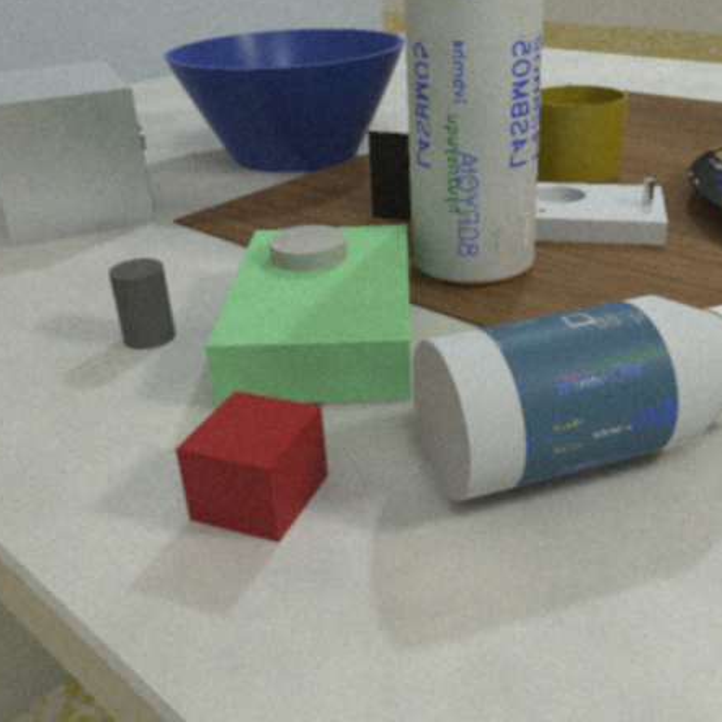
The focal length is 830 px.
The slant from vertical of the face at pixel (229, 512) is 0°.
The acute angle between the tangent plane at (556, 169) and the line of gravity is 2°.
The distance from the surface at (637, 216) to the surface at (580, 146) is 8.7 centimeters.
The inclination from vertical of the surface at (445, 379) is 2°.
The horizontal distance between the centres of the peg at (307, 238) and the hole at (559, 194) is 15.0 centimeters.
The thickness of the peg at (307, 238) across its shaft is 3.0 centimeters.
